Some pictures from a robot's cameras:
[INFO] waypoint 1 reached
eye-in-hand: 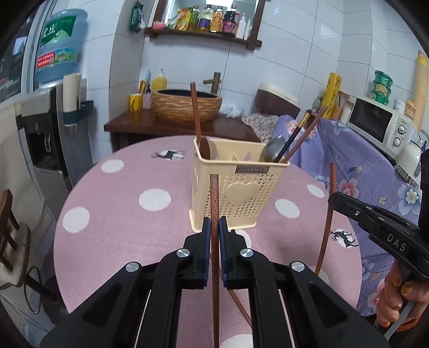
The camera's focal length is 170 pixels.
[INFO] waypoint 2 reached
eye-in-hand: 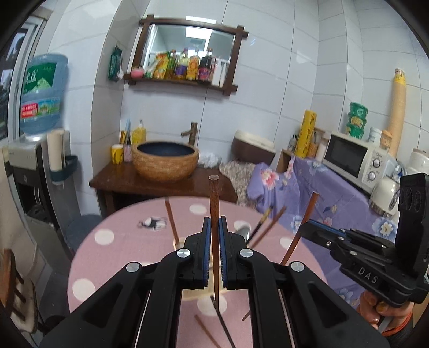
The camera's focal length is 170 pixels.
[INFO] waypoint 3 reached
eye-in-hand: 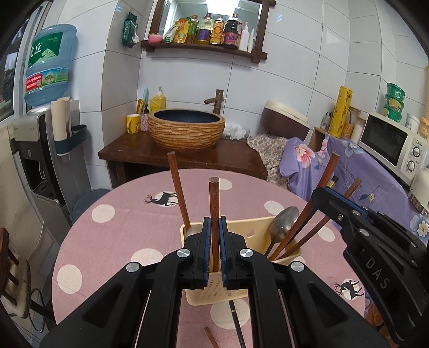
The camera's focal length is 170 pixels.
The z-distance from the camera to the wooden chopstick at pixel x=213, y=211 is 115mm.
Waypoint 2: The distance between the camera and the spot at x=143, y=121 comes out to 1028mm.
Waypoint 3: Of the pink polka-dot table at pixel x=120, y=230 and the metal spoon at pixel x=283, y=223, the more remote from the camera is the pink polka-dot table.
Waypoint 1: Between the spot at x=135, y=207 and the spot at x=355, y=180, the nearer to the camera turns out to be the spot at x=135, y=207.
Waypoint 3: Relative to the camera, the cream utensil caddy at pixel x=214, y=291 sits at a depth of 187mm.
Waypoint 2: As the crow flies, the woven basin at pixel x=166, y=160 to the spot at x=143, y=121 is 517mm.
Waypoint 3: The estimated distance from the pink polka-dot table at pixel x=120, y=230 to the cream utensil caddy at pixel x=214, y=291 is 262mm.
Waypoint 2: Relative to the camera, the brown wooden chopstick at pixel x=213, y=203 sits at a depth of 113mm.
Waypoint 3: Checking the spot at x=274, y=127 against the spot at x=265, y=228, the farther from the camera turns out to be the spot at x=274, y=127.
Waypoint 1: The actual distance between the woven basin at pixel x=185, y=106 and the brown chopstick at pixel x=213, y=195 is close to 664mm.
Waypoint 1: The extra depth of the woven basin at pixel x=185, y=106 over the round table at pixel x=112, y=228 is 424mm.
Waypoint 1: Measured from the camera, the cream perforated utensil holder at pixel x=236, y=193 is 244mm away.
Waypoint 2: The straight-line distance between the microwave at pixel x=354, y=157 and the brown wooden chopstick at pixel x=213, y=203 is 991mm.
